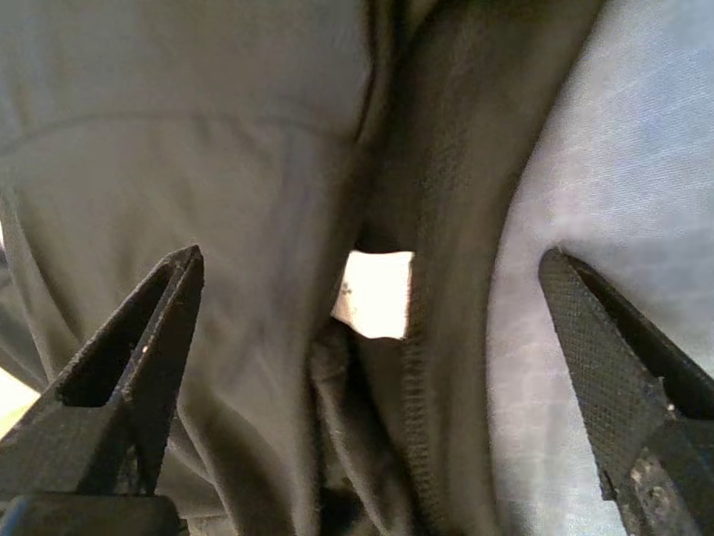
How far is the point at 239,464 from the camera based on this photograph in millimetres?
174

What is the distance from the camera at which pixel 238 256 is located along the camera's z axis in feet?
0.482

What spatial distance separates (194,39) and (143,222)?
0.067m

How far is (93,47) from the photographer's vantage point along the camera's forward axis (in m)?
0.163

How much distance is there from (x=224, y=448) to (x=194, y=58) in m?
0.133

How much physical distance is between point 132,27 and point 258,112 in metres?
0.061

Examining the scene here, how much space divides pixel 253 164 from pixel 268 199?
0.45 inches

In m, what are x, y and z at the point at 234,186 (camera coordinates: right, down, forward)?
(-0.037, -0.024, 0.143)

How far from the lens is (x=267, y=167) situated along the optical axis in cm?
13.4

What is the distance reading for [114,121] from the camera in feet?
0.538

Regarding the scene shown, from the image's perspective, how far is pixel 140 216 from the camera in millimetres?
170

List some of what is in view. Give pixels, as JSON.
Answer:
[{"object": "sheet", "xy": [671, 149]}]

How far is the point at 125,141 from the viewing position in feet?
0.536

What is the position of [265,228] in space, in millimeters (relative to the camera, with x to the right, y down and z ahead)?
(-26, -11, 138)

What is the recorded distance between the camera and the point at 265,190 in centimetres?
13.6
